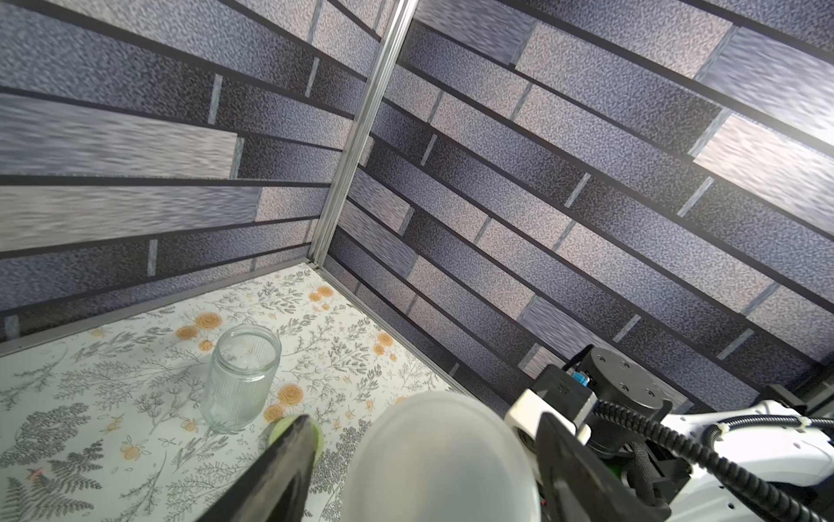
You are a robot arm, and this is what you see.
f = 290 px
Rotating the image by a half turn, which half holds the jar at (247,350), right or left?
right
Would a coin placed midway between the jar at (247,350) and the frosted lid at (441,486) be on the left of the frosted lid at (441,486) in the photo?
yes
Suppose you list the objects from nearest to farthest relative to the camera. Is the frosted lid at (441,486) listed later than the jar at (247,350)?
no
